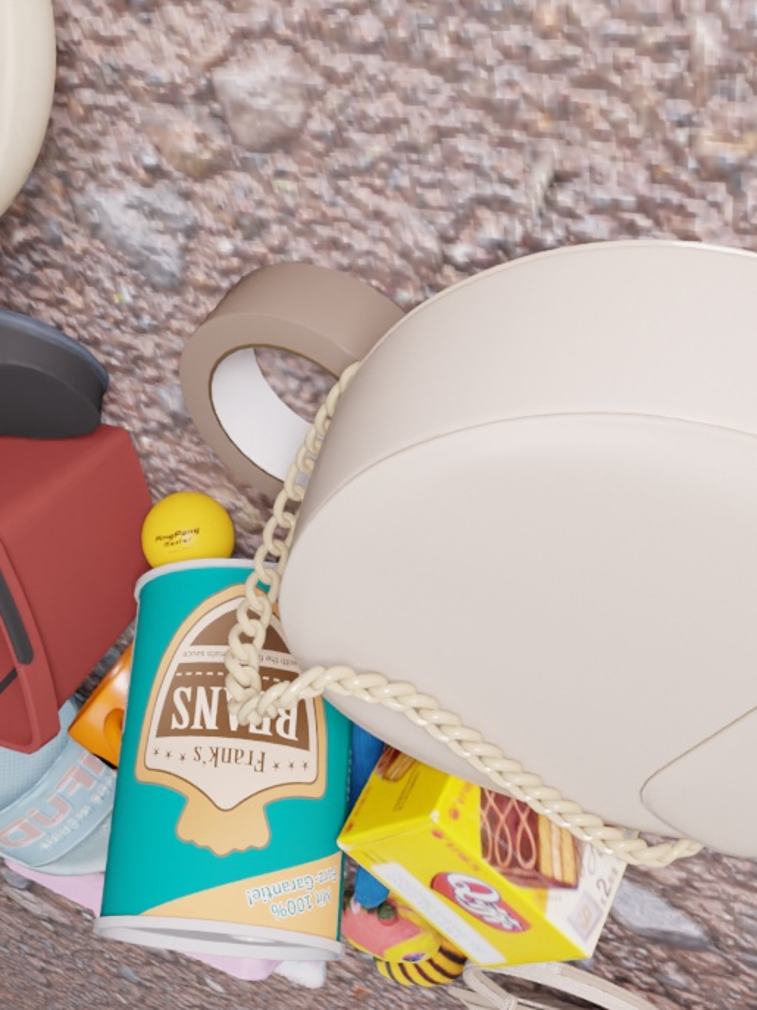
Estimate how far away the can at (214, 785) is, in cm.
55.6
